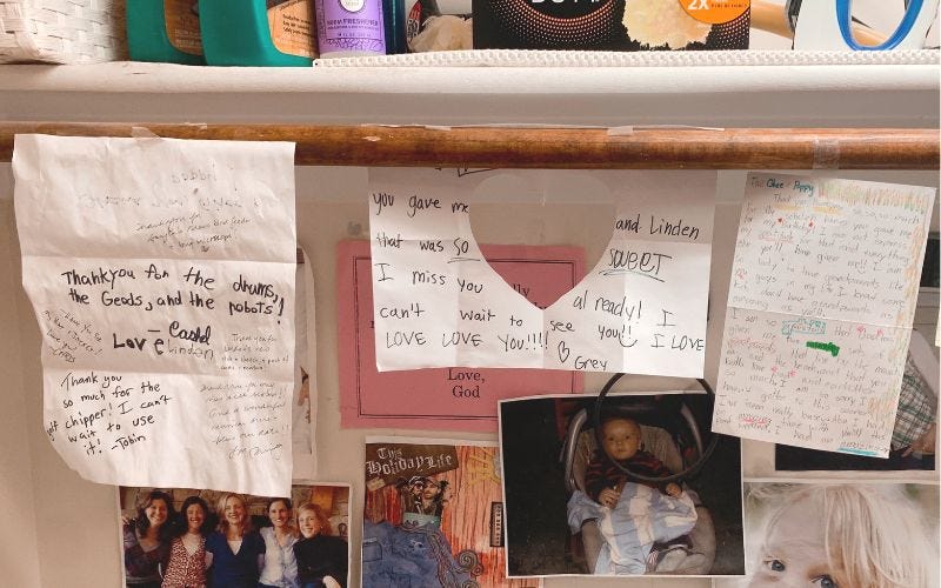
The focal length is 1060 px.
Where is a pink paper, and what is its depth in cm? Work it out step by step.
Pixel: (442, 385)
Opposite edges: (341, 382), (581, 276)
Apparent span = sqrt((581 - 341)^2 + (382 - 276)^2) = 262 px
Physical span ≈ 22.6 cm
Depth = focal length * physical span / apparent span = 1060 * 22.6 / 262 = 91.4 cm
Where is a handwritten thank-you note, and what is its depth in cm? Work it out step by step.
Pixel: (161, 305)
Opposite edges: (126, 139), (204, 485)
Apparent span = sqrt((204 - 126)^2 + (485 - 139)^2) = 355 px
Physical span ≈ 26.5 cm
Depth = focal length * physical span / apparent span = 1060 * 26.5 / 355 = 79.1 cm
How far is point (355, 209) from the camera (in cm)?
89.4
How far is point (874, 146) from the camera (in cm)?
73.3
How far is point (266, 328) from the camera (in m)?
0.797
